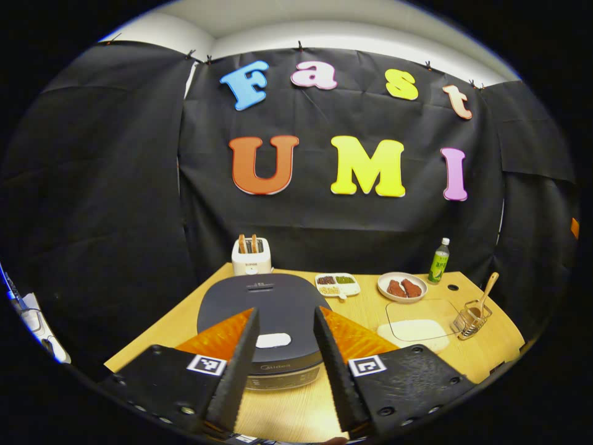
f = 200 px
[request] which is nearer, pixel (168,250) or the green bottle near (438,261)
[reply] The green bottle near (438,261)
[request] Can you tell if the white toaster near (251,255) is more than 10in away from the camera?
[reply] Yes
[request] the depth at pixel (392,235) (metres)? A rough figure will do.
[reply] About 0.87m
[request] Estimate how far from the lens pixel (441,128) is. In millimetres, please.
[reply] About 720mm
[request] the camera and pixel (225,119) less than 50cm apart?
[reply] No
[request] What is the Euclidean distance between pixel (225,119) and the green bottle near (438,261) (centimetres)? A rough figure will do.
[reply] About 123cm
